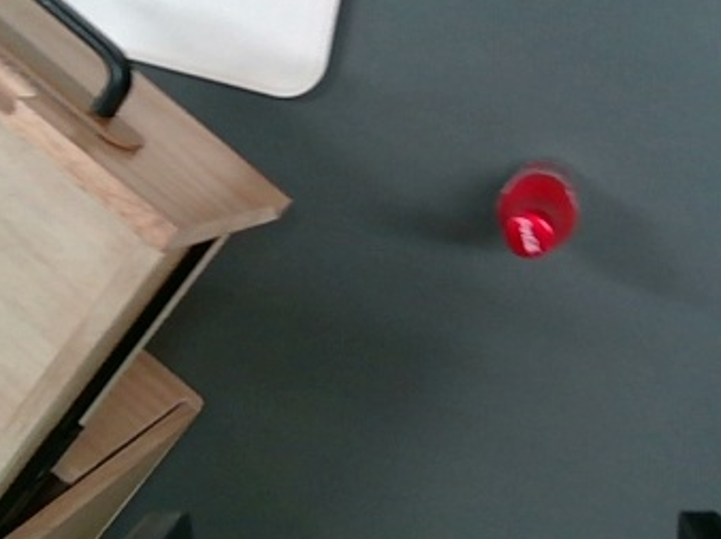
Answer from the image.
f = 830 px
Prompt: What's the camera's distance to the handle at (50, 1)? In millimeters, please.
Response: About 414 mm.

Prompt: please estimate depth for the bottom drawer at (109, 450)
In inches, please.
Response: Depth: 25.0 in.

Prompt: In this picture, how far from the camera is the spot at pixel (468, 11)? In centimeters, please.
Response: That's 62.0 cm.

